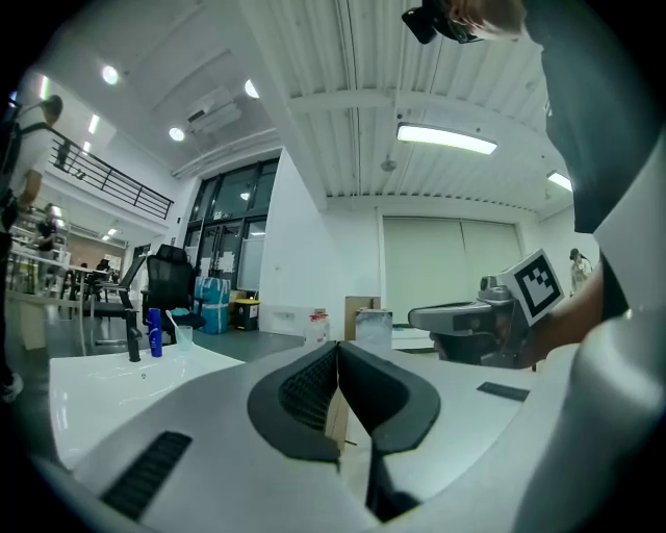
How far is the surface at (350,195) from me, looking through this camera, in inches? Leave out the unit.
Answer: 113.8
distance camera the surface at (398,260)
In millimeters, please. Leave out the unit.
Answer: 2808
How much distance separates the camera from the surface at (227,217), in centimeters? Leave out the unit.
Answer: 362.8
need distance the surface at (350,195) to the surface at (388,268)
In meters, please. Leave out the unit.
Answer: 1.574
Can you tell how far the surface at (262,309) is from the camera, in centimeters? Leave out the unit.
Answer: 272.0
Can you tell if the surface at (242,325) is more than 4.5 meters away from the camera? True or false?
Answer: False.
